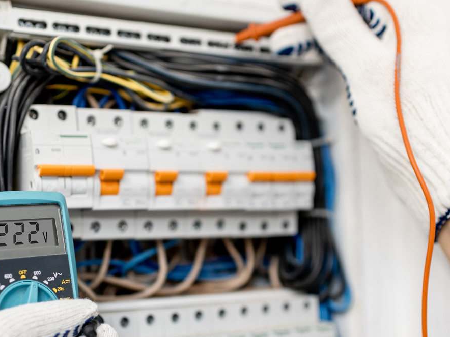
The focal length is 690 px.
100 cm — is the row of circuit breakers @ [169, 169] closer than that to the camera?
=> yep
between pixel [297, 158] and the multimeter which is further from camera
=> pixel [297, 158]
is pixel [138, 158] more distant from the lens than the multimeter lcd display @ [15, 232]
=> yep
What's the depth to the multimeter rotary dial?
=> 44.1 cm
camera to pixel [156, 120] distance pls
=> 57.0 cm
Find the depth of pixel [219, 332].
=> 58.5 cm
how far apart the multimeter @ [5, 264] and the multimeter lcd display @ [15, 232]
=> 2.2 cm
